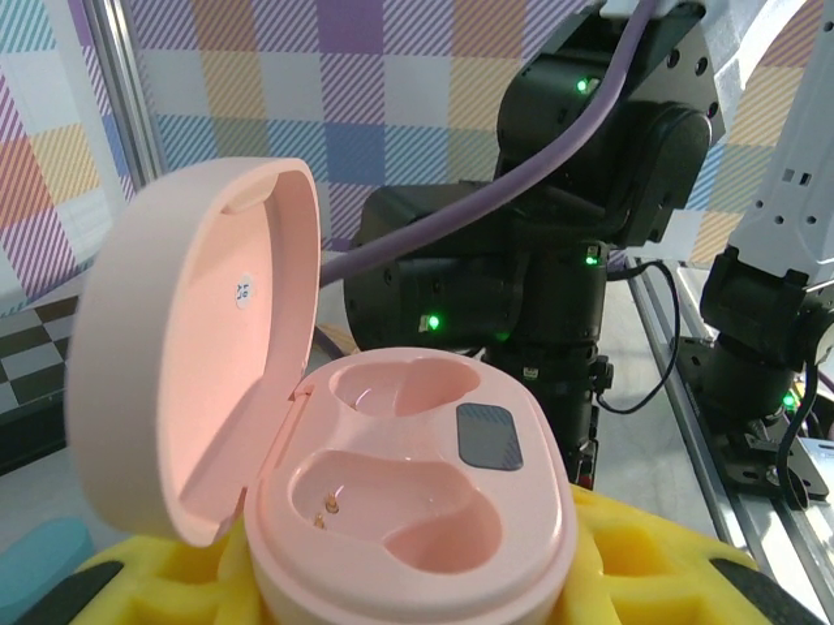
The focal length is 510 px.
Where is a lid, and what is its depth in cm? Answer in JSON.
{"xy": [149, 439], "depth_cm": 5.9}
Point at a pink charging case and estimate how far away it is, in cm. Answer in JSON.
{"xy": [395, 481], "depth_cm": 7.9}
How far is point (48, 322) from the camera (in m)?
0.489
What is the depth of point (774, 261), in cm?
35.8
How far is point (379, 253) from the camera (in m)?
0.174
